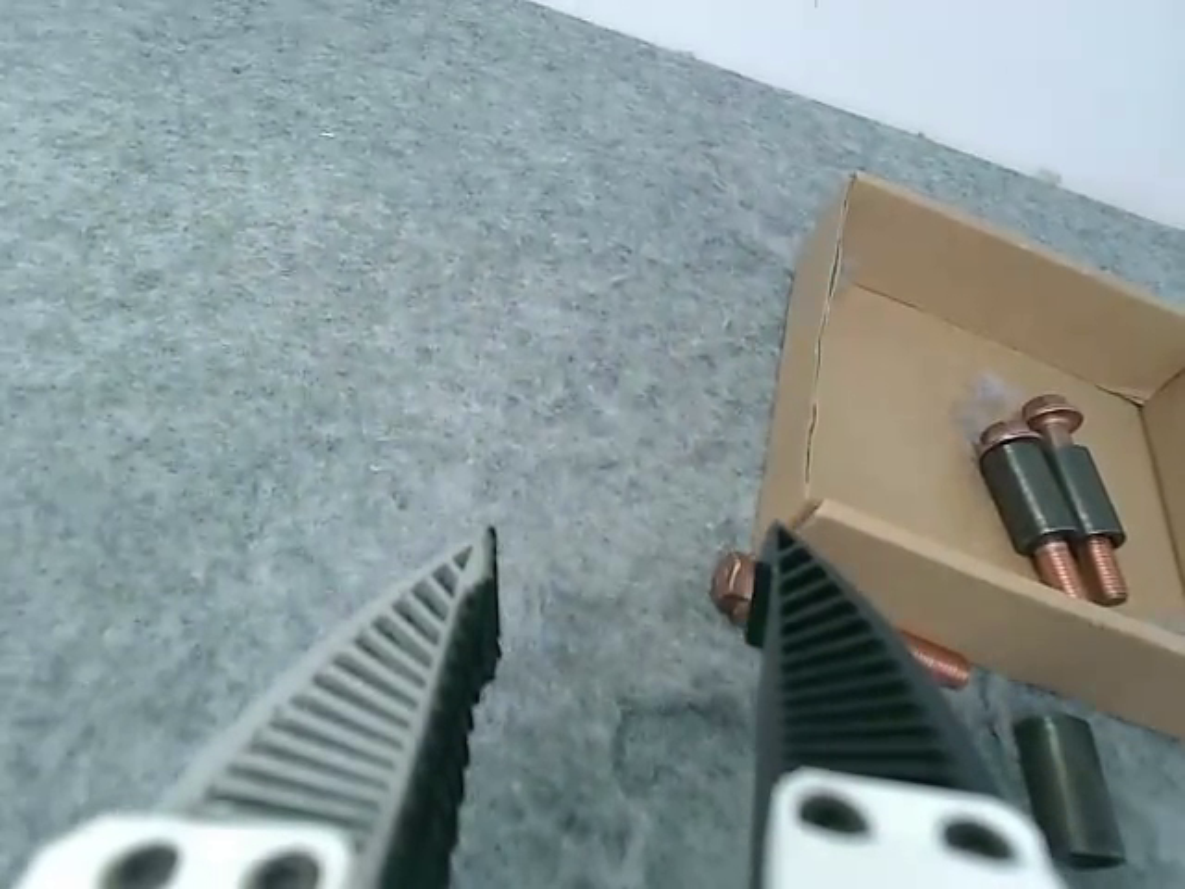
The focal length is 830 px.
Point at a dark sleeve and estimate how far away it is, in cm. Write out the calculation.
Pixel: (1065, 788)
Endpoints: (1029, 802), (1106, 782)
Apparent span = √((1106 - 1029)² + (802 - 782)²) = 80 px
Physical span ≈ 2.0 cm
Distance = focal length × physical span / apparent span = 830 × 2.0 / 80 = 20.8 cm
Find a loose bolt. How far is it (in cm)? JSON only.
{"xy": [735, 584], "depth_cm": 21.5}
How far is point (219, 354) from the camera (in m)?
0.233
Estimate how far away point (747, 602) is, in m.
0.214
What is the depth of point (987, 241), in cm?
30.0
